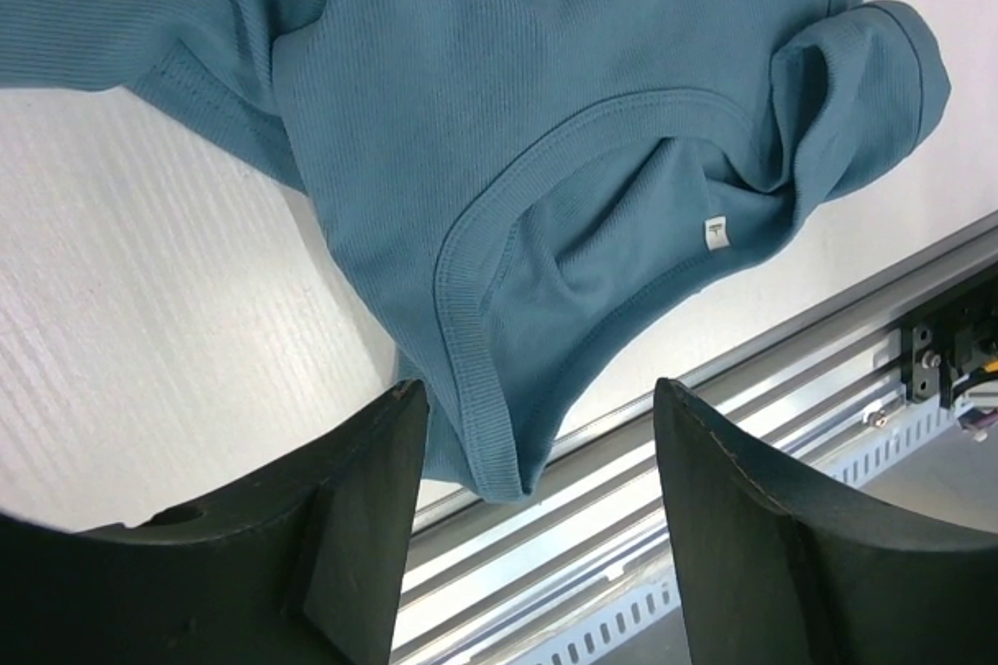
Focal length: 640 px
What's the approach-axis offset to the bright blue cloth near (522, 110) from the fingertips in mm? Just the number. 120
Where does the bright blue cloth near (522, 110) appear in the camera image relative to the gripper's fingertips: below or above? above
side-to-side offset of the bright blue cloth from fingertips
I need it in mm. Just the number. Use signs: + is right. -6
